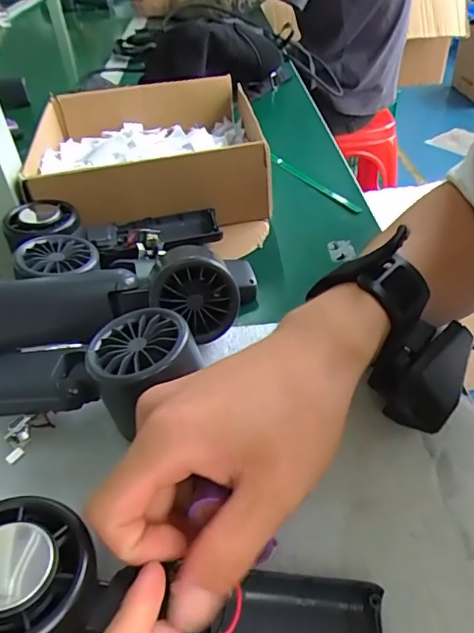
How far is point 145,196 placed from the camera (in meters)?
0.41

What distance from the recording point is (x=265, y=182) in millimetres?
428

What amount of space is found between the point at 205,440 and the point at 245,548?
0.132 feet

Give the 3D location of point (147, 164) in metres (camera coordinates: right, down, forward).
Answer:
(-0.071, -0.120, 0.397)

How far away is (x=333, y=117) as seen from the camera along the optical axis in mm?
1269

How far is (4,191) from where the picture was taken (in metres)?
0.39

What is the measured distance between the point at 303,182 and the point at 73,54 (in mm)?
1997

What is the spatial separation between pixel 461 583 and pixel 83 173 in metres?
0.36

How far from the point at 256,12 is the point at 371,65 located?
1.042 feet

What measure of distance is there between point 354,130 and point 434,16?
0.56 m

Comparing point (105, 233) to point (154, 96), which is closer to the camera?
point (105, 233)

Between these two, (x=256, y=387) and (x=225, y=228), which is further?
(x=225, y=228)

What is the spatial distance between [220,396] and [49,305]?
0.17 metres

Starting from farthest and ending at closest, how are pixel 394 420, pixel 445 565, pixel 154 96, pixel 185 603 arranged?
pixel 154 96, pixel 394 420, pixel 445 565, pixel 185 603

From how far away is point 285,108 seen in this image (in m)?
0.76

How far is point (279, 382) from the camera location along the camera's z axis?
19.7 cm

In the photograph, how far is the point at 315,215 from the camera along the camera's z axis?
45.8 centimetres

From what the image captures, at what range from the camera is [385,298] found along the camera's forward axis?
0.25 meters

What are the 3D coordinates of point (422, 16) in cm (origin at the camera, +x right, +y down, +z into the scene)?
(56.6, -91.5, 152.6)

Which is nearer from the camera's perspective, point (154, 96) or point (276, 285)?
point (276, 285)

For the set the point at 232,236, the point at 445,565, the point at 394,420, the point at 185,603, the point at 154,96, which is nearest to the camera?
the point at 185,603

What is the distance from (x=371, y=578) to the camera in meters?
0.21

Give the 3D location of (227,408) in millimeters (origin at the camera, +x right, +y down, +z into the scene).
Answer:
(-3, 34, 185)
